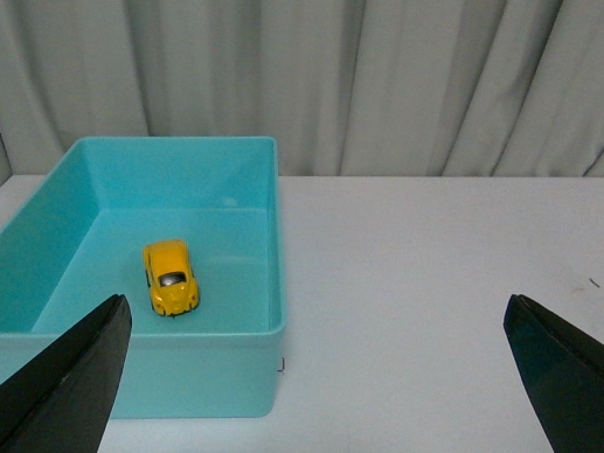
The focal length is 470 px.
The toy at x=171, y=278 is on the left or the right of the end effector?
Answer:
Left.
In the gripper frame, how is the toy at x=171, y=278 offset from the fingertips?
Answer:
97 millimeters left, then 205 millimeters down, then 256 millimeters forward.
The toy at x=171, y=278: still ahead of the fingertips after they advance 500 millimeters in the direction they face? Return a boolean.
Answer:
False
